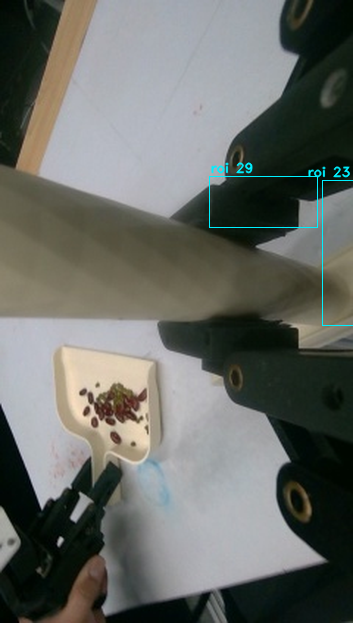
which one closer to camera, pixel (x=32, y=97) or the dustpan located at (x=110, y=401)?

The dustpan located at (x=110, y=401).

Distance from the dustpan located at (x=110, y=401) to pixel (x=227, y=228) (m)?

0.321 m.

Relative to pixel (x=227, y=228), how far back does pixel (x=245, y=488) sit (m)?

0.175 m.

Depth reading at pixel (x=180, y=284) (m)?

0.070 m.

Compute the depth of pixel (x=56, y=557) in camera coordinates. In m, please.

0.296 m.

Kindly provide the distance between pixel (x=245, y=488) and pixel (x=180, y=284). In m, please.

0.245 m.

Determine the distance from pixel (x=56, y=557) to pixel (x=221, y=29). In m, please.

0.464 m.

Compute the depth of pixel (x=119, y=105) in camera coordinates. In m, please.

0.306 m.

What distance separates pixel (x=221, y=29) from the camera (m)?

0.232 m.

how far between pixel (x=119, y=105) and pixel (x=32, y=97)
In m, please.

1.690 m.

